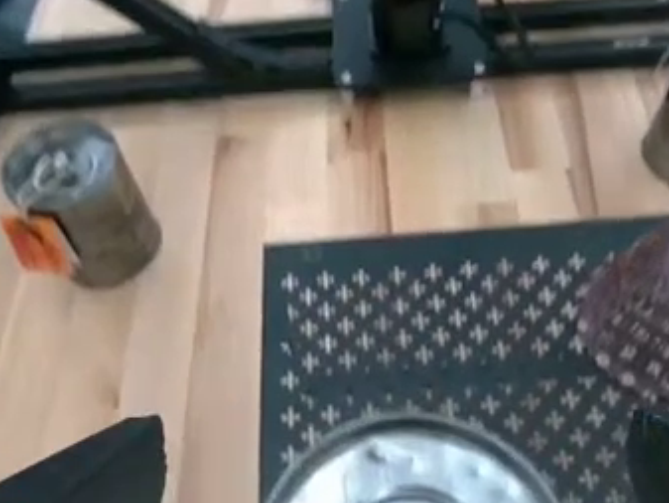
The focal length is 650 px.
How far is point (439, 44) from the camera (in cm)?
52.2
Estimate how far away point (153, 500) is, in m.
0.097
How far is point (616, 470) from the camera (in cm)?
24.2
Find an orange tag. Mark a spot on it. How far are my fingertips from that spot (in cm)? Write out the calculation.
Where the fingertips would meet: pixel (404, 436), depth: about 10.9 cm
Orange tag: pixel (40, 245), depth: about 41.3 cm
Ahead = object depth - fingertip depth = 41.3 - 10.9 = 30.4 cm
Right of the fingertips: about -20.4 cm
Down from the fingertips: about -7.0 cm
Distance = sqrt(ahead^2 + right^2 + down^2) = sqrt(30.4^2 + (-20.4)^2 + (-7.0)^2) = 37.3 cm
